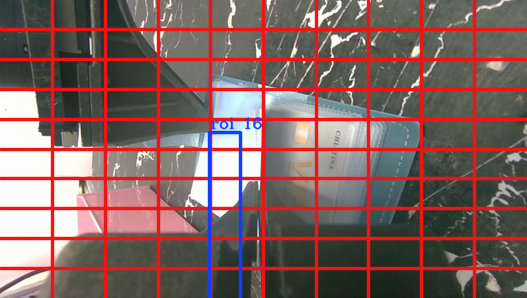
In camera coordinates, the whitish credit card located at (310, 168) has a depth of five inches.
